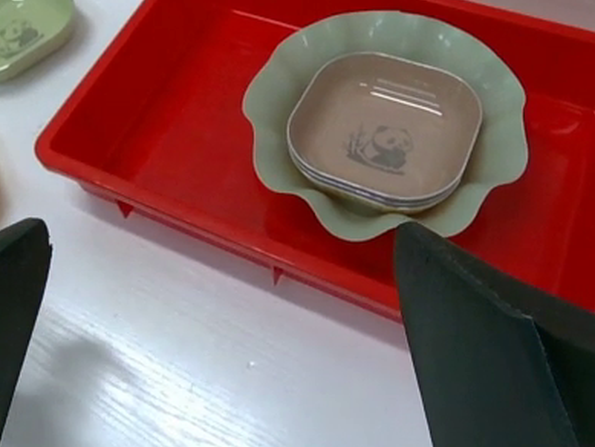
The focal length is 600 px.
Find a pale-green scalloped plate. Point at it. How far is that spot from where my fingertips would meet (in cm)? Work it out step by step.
Where the fingertips would meet: at (217, 235), depth ≈ 14.9 cm
Pale-green scalloped plate: at (416, 39), depth ≈ 52.8 cm
Ahead = object depth − fingertip depth = 52.8 − 14.9 = 37.9 cm
Right of the fingertips ≈ 16.0 cm
Down from the fingertips ≈ -12.4 cm
Total distance = √(ahead² + right² + down²) = √(37.9² + 16.0² + (-12.4)²) = 43.0 cm
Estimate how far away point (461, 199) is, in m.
0.442
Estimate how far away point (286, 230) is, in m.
0.506
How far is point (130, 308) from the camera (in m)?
0.484
